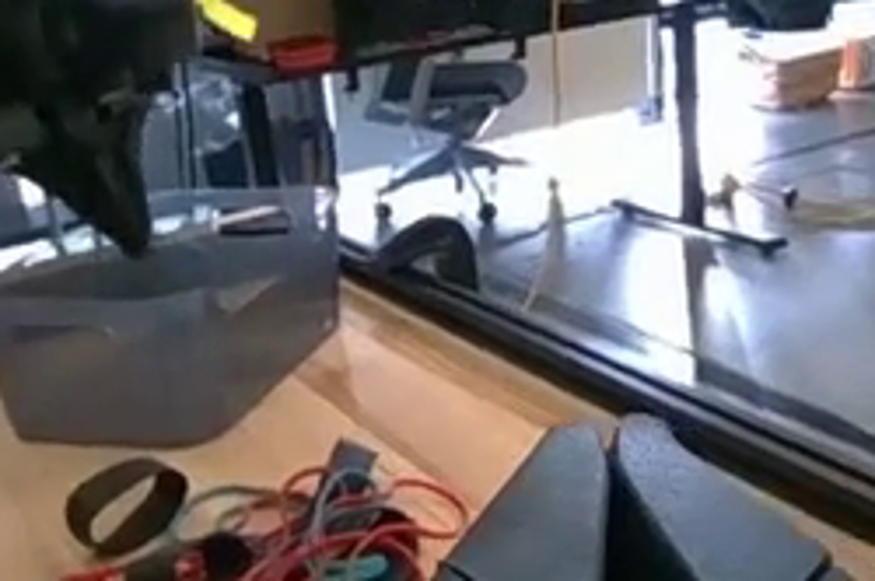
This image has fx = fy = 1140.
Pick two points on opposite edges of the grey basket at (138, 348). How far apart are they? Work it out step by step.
Physical span ≈ 19.6 cm
Opposite edges: (5, 403), (333, 245)
Span in the image = √((333 - 5)² + (403 - 245)²) = 364 px
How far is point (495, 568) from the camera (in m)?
0.07
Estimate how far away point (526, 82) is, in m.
3.87
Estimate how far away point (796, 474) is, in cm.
46.0
